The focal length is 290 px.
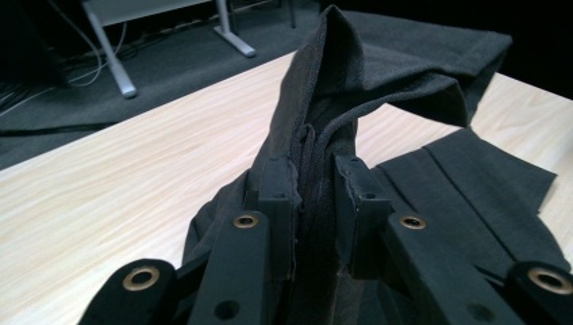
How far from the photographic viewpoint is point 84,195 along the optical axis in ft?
1.06

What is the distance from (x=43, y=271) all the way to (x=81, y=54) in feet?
6.77

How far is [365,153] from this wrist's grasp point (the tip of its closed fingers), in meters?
0.26

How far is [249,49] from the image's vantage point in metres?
1.89

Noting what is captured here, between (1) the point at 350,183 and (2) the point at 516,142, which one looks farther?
(2) the point at 516,142

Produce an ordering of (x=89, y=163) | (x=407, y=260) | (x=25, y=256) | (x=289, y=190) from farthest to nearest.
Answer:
1. (x=89, y=163)
2. (x=25, y=256)
3. (x=289, y=190)
4. (x=407, y=260)

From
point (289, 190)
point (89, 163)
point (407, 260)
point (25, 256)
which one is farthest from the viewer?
point (89, 163)

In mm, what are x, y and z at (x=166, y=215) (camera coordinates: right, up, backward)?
(-124, -55, -303)

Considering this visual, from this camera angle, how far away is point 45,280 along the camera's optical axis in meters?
0.26

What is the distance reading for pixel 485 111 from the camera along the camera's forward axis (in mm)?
406

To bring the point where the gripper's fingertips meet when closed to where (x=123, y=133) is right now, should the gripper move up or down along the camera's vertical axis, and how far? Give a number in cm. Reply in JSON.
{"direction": "up", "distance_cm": 4.7}

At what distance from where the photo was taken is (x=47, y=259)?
273mm

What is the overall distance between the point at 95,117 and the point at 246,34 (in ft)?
3.79

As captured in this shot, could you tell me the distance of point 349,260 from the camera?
83 millimetres

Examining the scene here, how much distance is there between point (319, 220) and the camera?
104mm

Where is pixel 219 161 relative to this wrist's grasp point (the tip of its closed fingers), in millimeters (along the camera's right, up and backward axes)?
(-90, 9, -240)

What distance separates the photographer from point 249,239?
0.07 m

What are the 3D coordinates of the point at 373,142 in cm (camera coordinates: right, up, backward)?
(10.9, 2.5, -36.9)

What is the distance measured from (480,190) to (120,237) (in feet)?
1.21

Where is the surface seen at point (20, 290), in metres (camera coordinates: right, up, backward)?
(-0.232, -0.111, -0.254)

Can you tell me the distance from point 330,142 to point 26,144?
1779 millimetres

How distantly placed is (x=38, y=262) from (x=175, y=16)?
2291mm

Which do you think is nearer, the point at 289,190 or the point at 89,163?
the point at 289,190

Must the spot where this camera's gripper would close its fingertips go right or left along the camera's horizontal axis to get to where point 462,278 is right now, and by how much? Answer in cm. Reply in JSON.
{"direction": "right", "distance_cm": 2.3}

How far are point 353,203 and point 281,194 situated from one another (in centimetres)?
2.0

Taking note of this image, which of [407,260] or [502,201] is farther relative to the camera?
[502,201]

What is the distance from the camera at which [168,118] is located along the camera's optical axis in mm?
416
